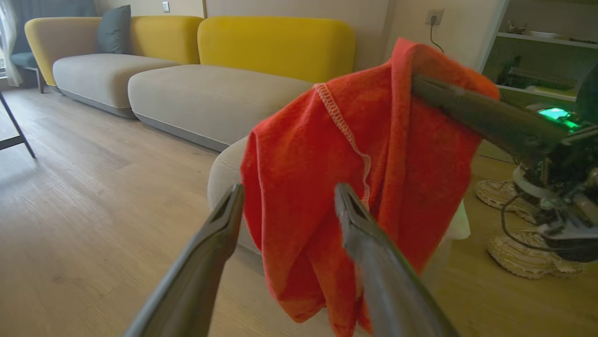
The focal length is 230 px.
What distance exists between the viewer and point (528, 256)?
25.93 inches

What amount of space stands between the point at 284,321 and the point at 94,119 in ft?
5.956

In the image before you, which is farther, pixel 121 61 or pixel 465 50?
pixel 121 61

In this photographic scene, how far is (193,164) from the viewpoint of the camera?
44.73 inches

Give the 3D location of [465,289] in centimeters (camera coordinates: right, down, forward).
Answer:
(48.8, 37.3, 63.8)

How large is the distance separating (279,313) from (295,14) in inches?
63.98

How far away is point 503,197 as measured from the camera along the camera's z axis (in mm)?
926

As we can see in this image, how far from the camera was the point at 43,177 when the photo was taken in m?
0.983

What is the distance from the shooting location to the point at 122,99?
143.2 centimetres

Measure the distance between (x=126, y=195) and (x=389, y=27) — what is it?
1644 mm

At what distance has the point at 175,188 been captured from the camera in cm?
97.5

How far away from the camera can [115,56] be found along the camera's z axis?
1.714 m

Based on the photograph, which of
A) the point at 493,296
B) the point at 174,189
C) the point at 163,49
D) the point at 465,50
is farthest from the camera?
the point at 163,49

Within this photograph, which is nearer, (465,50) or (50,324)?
(50,324)

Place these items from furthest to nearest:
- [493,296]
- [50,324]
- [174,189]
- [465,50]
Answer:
[465,50] > [174,189] > [493,296] > [50,324]

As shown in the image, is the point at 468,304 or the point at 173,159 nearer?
the point at 468,304

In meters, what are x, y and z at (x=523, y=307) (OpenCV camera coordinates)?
(0.632, 0.407, 0.592)

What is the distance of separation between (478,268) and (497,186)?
45.4 cm

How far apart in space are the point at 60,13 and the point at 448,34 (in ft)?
11.521

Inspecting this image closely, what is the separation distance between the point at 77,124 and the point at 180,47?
0.874 m

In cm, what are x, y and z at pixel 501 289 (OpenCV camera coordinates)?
(60.4, 37.7, 63.9)

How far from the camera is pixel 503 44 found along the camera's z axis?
3.796 ft

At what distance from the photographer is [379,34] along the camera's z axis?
1.297 meters
